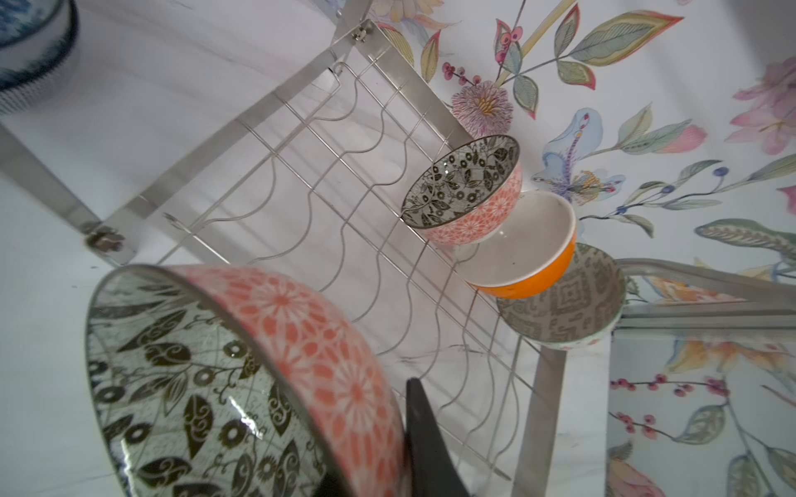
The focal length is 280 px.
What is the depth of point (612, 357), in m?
0.54
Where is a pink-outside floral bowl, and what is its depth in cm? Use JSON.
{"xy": [460, 201], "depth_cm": 30.1}
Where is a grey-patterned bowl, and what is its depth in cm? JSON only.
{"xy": [565, 318], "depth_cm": 30.2}
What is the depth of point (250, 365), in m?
0.11
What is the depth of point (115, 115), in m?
0.20
